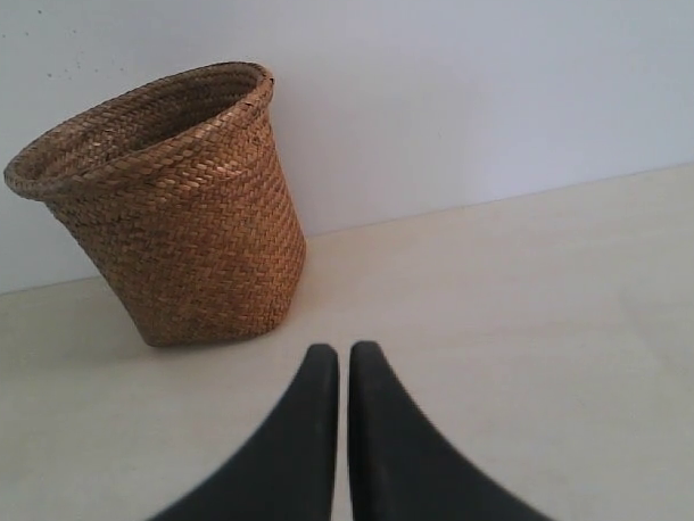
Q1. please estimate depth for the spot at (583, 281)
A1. Approximately 54.2 centimeters.

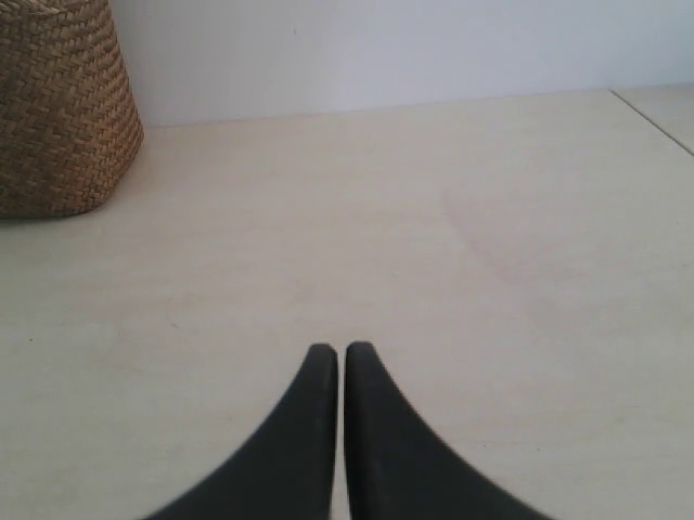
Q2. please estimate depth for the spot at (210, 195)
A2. Approximately 54.4 centimeters.

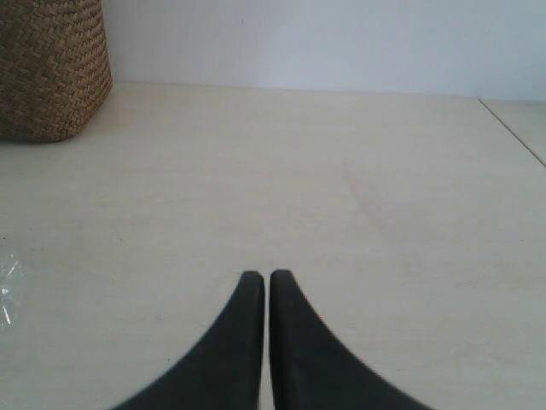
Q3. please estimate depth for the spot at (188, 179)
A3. Approximately 47.2 centimeters.

